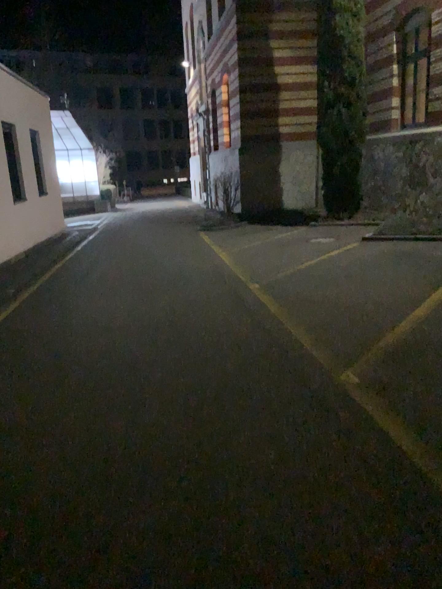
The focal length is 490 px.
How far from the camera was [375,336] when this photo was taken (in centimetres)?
444

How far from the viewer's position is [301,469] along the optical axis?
256cm

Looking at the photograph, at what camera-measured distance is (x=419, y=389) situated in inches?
131

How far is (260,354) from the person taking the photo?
428 cm

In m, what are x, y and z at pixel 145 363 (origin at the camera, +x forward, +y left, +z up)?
(4.27, 0.65, -0.66)

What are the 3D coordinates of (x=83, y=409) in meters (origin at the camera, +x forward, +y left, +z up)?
(3.48, 0.97, -0.86)

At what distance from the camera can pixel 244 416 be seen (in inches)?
125

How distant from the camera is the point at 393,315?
490 centimetres

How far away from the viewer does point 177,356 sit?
4.38 metres

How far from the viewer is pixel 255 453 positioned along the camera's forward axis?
275 centimetres

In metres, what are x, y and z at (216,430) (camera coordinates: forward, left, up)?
(3.04, 0.02, -0.88)

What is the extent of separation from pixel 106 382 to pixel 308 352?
67.9 inches

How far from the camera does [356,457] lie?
8.57 feet

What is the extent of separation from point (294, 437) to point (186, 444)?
25.3 inches
